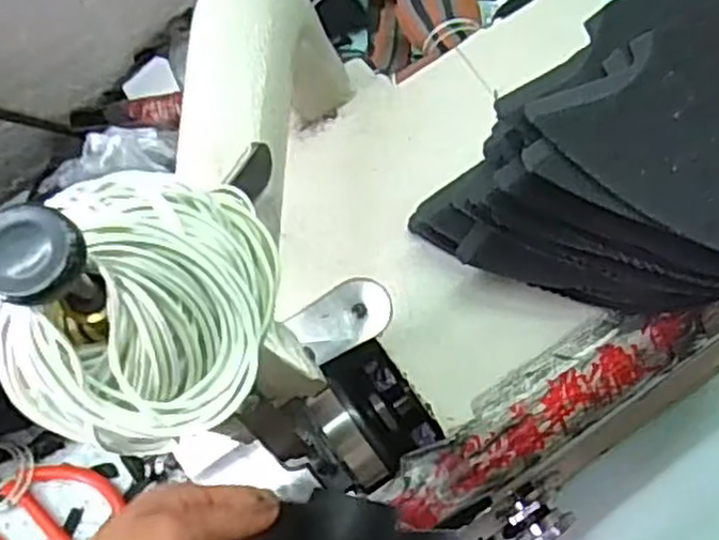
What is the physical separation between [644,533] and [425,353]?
0.23 metres

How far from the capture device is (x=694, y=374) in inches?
18.89

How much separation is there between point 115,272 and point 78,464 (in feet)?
1.33

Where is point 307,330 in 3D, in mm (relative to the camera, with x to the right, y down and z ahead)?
(-25, 34, 404)

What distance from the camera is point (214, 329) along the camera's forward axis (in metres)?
0.21

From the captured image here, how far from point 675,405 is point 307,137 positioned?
11.93 inches

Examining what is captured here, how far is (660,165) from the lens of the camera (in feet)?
1.05

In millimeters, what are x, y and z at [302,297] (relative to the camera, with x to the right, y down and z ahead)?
(-27, 17, 410)

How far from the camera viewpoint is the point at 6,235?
0.18m

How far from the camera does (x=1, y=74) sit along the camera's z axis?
1.836 ft

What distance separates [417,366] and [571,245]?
0.334ft

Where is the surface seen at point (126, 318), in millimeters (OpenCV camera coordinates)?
(-57, 14, 203)

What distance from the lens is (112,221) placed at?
0.681 feet

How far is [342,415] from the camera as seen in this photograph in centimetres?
39.0

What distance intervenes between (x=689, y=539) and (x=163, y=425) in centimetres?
40.4

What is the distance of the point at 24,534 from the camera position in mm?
548

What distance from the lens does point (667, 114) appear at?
32.7 centimetres
